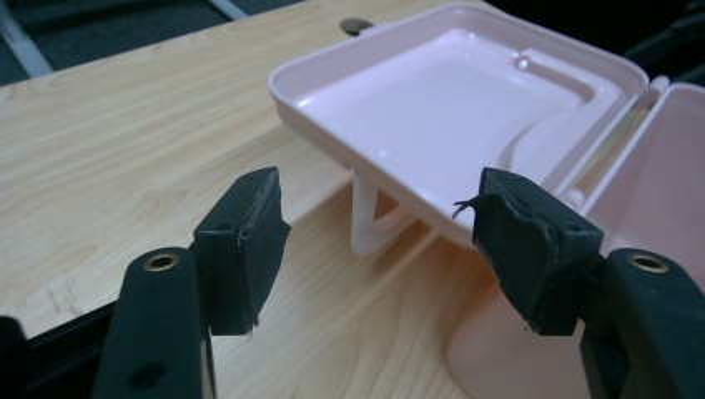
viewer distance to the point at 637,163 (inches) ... 10.5
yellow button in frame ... false
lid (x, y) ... 449,100
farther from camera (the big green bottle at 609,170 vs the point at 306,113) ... not in the image
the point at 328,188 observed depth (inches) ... 11.5
